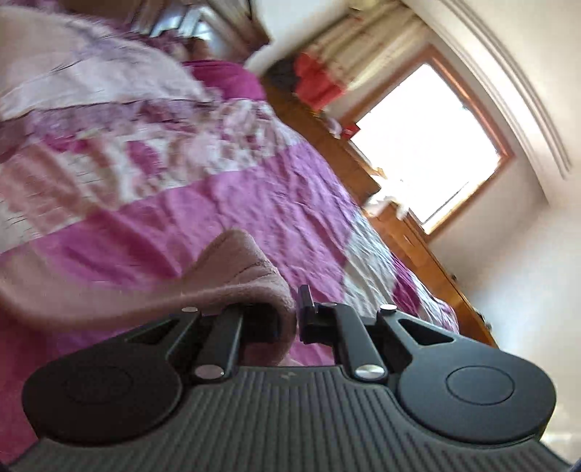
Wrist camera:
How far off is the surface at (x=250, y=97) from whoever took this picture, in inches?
42.3 inches
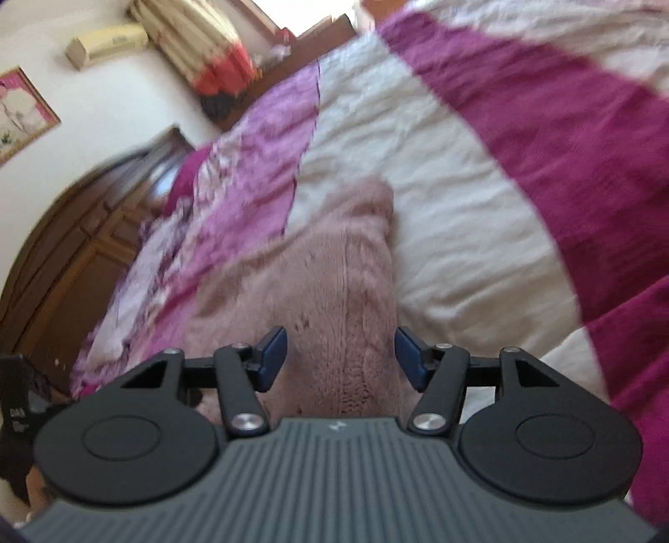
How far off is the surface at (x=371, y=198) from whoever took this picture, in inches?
9.8 inches
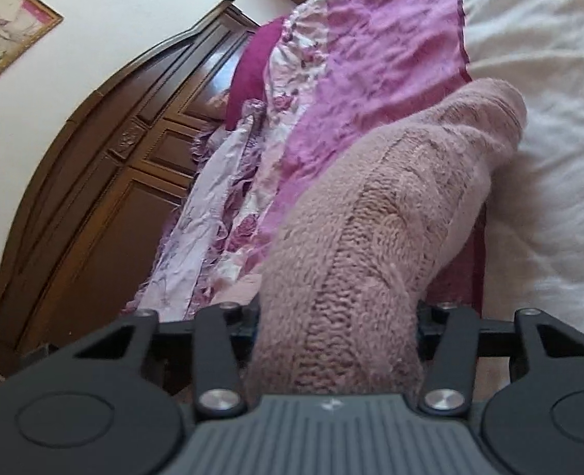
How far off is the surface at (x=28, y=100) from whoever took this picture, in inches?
46.8 inches
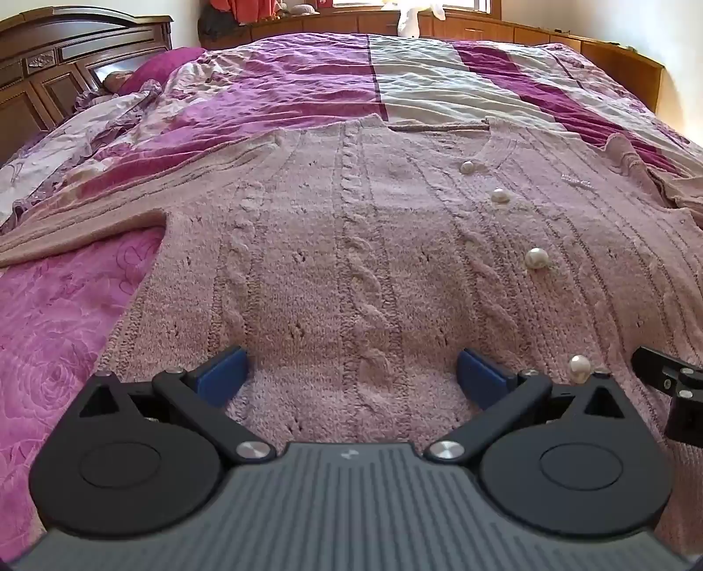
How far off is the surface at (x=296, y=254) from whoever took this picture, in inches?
7.5 inches
